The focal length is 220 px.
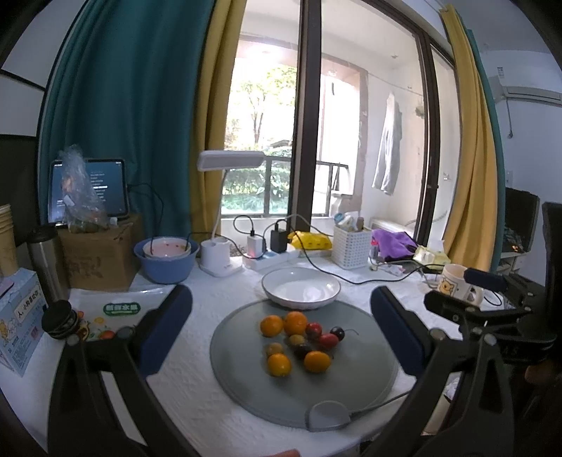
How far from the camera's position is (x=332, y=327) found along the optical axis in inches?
14.27

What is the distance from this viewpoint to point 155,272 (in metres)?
0.41

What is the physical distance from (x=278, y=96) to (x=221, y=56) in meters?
0.35

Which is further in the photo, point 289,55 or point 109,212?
point 289,55

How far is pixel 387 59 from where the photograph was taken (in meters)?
1.02

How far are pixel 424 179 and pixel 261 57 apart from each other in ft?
3.44

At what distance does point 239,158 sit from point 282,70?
54.2cm

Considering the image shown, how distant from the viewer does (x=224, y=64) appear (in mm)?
416

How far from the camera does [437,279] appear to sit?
485mm

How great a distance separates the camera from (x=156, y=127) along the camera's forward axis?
480 mm

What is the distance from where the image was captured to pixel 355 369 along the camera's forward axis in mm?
260

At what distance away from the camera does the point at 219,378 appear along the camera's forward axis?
0.24m

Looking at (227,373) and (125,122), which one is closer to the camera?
(227,373)

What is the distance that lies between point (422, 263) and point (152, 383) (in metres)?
0.73

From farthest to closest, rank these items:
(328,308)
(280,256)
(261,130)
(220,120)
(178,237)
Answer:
(261,130) → (280,256) → (178,237) → (220,120) → (328,308)

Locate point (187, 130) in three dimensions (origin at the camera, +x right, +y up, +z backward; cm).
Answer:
(-23.0, 24.2, -46.5)

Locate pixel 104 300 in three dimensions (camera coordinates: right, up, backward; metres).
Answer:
(-0.373, -0.155, -0.328)

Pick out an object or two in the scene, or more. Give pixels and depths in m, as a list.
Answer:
- empty white plate (301, 287): 0.502 m
- blue bowl (164, 258): 0.409 m
- white desk lamp (221, 259): 0.564 m
- cardboard box (100, 252): 0.332 m
- white basket (351, 246): 0.595 m
- round grey mat (366, 382): 0.232 m
